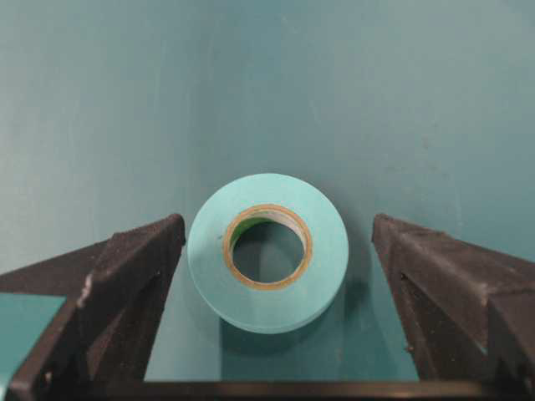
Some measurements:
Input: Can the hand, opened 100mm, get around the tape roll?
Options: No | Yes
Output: Yes
